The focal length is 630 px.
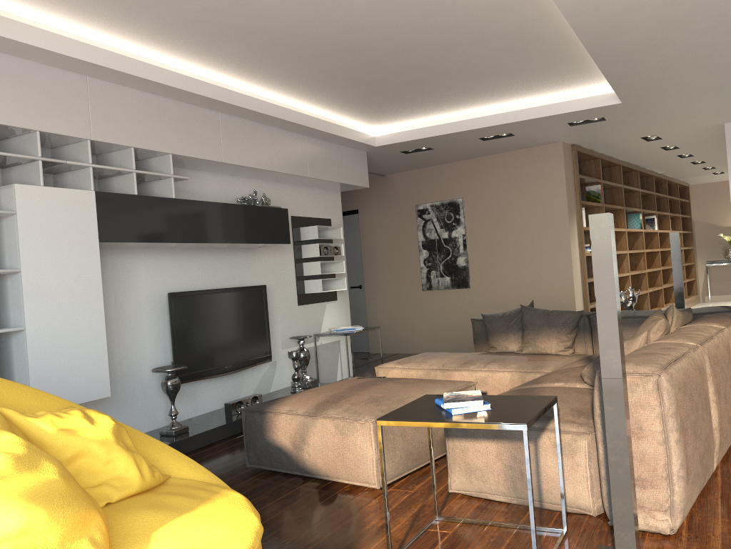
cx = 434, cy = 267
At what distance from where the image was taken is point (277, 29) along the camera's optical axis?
12.8 ft

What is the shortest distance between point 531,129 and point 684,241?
780 cm

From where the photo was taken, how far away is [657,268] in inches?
411

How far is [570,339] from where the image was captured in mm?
4732

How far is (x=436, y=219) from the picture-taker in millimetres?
8327

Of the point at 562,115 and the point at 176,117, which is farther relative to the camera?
the point at 562,115

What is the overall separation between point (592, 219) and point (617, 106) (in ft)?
13.1

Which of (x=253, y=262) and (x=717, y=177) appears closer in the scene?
(x=253, y=262)

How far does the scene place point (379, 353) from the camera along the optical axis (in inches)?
353

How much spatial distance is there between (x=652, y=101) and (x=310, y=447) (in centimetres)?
432

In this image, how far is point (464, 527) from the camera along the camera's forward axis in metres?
2.72

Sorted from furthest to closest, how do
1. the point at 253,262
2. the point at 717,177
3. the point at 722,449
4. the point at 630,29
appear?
the point at 717,177 → the point at 253,262 → the point at 630,29 → the point at 722,449

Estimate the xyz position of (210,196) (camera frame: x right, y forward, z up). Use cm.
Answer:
(-190, 533, 61)

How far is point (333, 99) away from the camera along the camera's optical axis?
554 cm

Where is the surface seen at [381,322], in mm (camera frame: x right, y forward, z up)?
(-756, 8952, -766)

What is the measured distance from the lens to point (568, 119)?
6196mm

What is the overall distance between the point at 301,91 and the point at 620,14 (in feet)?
8.87

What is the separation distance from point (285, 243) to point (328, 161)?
1141 mm

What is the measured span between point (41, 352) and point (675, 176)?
1080 cm

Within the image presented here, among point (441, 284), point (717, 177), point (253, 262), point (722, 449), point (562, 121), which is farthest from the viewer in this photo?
point (717, 177)

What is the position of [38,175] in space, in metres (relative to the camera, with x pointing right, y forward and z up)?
(-2.28, 3.61, 0.53)

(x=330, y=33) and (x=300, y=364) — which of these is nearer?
(x=330, y=33)

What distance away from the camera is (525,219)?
765cm
